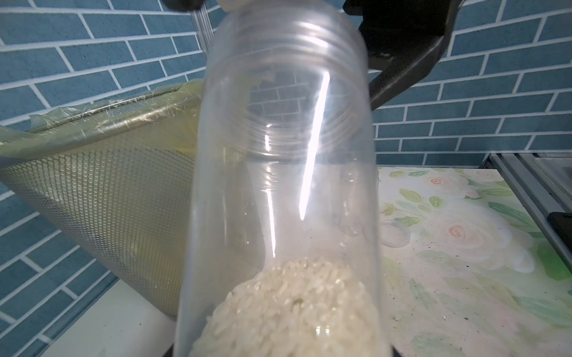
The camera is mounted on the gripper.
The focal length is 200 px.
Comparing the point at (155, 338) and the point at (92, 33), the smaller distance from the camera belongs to the point at (155, 338).
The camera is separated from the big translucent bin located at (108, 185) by 17 cm.
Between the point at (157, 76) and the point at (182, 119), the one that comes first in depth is the point at (182, 119).
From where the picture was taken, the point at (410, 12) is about 10 cm away.
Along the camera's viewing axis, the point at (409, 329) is 26 cm out.
